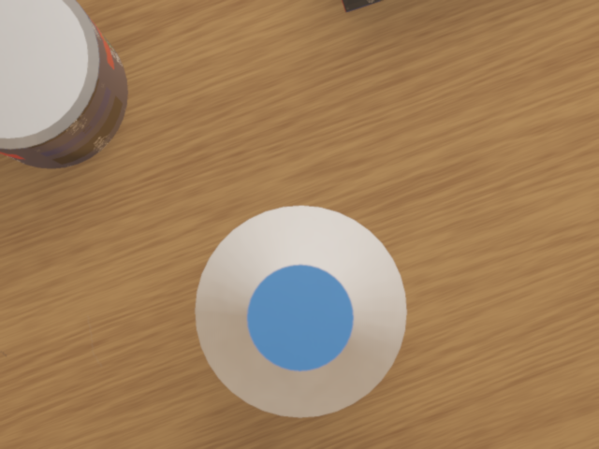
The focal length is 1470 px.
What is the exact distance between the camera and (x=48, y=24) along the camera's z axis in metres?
0.61

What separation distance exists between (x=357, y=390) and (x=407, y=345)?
19.7 centimetres

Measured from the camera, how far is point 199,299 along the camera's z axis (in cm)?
52.4

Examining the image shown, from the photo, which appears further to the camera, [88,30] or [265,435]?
[265,435]

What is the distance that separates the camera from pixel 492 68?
0.72 meters

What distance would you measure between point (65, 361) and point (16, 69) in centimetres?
16.7

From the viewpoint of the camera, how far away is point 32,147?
2.016 ft

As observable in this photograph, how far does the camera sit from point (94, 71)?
0.61 meters

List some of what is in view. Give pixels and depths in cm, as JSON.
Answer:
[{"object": "bottle", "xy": [300, 311], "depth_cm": 41.3}]

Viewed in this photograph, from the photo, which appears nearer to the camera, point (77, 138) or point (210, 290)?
point (210, 290)

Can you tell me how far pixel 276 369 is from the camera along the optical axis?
0.48 m

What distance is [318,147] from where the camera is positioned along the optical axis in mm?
717

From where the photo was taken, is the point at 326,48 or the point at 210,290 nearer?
the point at 210,290

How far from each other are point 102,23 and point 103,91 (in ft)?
0.31

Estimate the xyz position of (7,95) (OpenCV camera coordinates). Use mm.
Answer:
(-121, -53, 607)

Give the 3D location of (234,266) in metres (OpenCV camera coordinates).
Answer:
(-0.022, 0.014, 0.505)

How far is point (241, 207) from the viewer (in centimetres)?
71.5

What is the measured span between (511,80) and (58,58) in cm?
23.1
